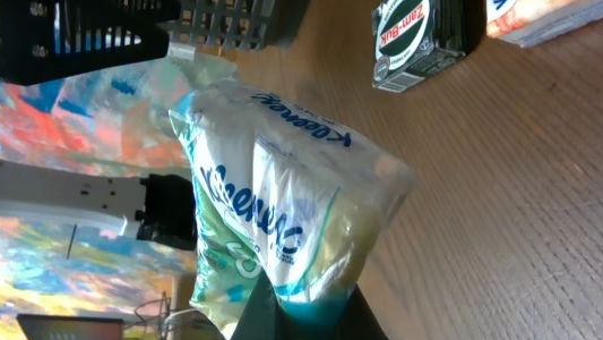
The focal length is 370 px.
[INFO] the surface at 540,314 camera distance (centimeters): 15.5
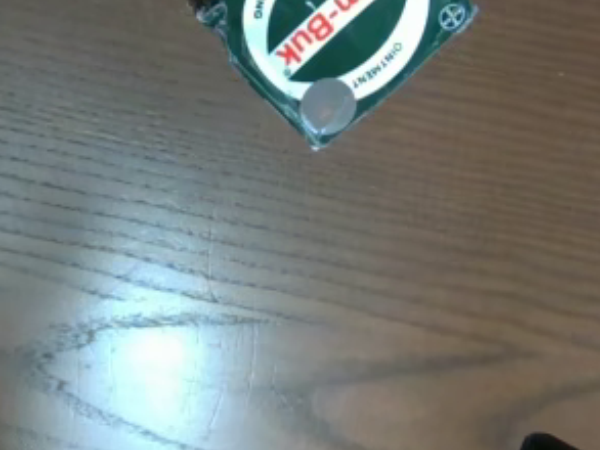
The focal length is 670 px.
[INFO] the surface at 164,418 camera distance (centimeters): 28.4
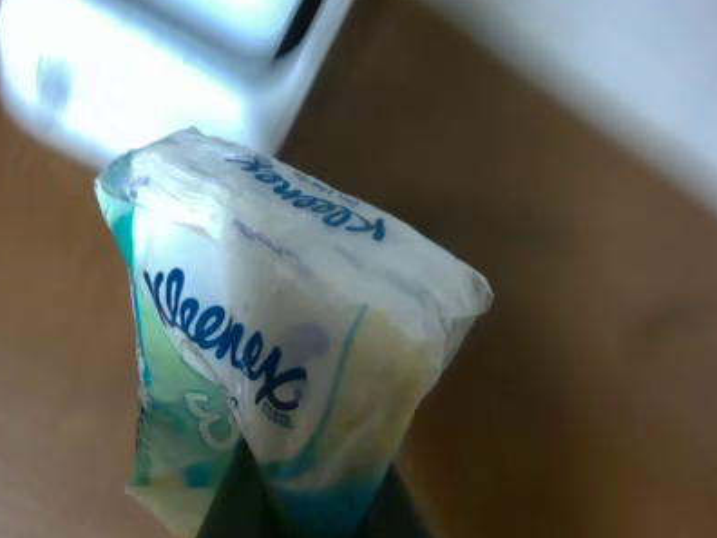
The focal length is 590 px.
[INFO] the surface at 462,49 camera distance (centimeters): 28.2
